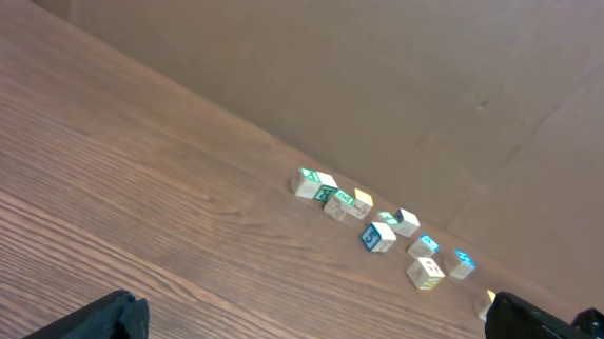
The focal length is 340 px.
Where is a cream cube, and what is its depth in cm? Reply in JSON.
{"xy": [339, 203], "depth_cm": 47.6}
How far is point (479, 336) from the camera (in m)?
0.44
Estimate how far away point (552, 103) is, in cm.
53.6
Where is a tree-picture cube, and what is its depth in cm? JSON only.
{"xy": [424, 247], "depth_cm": 50.2}
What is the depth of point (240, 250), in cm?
34.6
